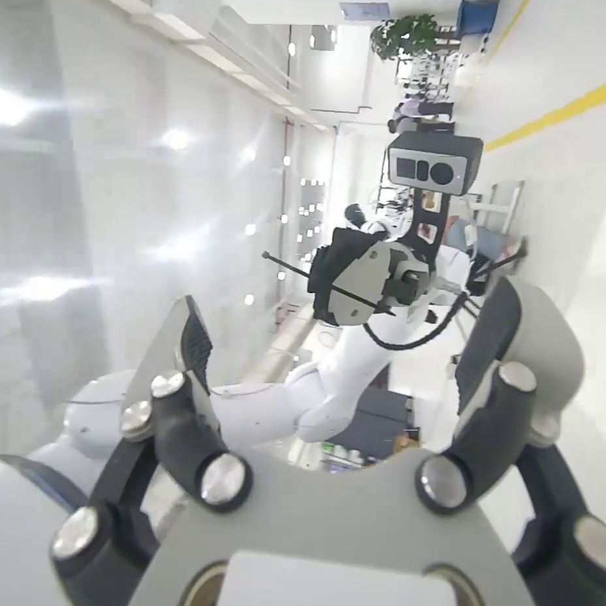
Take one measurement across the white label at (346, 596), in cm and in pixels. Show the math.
Actual size ~ 3.6 cm
Edges: (220, 596), (454, 596)
Apparent size = 454 - 220 = 234 px
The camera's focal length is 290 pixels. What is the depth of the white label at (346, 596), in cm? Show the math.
Depth = focal length * actual size / apparent size = 290 * 3.6 / 234 = 4.5 cm
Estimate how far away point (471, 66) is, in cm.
499.9
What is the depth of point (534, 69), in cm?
258.9
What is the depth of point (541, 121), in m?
2.29
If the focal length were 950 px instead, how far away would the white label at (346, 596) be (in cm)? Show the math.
Depth = focal length * actual size / apparent size = 950 * 3.6 / 234 = 14.6 cm
